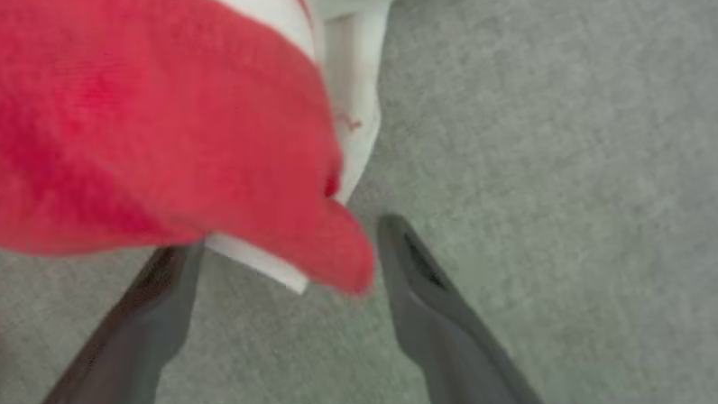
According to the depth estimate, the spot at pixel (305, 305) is 0.108 m from the camera.
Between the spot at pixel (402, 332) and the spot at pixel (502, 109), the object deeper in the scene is the spot at pixel (502, 109).
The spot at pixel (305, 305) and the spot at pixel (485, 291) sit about 0.047 m from each other.
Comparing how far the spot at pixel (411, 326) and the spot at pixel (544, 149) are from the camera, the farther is the spot at pixel (544, 149).
